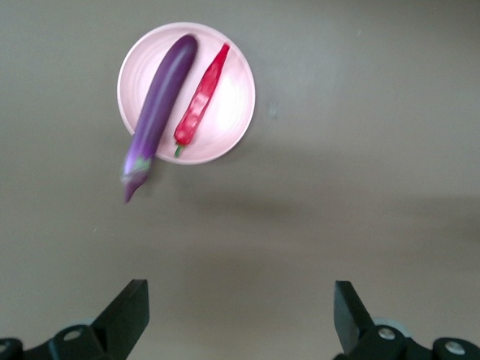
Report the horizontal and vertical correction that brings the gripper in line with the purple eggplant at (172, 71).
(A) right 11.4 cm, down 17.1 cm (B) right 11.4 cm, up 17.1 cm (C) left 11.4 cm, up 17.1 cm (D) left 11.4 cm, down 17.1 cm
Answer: C
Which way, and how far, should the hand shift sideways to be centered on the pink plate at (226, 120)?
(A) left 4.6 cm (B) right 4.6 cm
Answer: A
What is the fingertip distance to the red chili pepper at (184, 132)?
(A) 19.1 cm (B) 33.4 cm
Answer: B
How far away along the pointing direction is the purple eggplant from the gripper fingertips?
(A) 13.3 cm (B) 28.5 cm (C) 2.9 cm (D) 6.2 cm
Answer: B
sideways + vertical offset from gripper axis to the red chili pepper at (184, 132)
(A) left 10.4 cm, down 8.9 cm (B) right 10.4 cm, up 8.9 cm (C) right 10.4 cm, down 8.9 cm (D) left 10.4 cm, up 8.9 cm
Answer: D
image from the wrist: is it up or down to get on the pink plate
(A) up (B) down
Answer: A
